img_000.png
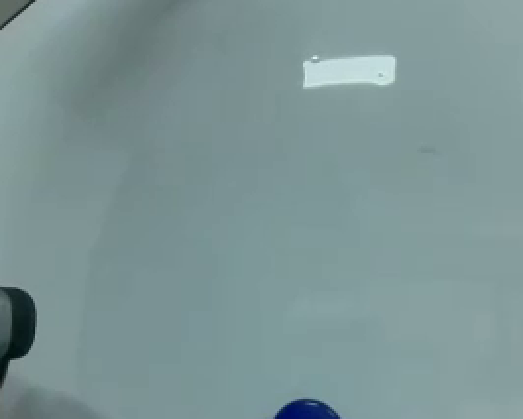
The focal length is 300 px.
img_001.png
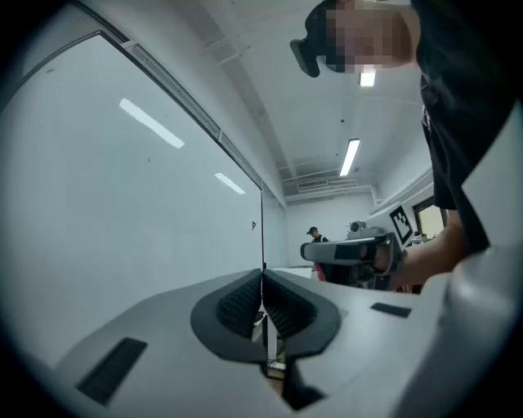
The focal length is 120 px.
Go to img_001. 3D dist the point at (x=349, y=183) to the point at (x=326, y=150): 151.3 centimetres
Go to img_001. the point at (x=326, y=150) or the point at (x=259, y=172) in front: the point at (x=259, y=172)
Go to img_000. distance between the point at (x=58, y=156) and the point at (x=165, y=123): 10.5 centimetres
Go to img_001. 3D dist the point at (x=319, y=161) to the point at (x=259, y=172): 213.4 centimetres
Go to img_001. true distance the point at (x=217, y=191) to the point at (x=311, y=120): 256.1 centimetres
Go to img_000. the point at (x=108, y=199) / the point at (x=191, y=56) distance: 12.4 centimetres
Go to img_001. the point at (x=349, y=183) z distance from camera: 343.9 centimetres
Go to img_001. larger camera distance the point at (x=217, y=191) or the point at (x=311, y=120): the point at (x=311, y=120)
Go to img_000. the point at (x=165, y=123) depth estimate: 20.8 centimetres
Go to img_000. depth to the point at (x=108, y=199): 19.7 centimetres
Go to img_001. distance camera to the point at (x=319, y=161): 322.1 centimetres
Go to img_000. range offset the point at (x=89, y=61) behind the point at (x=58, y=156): 4.4 centimetres
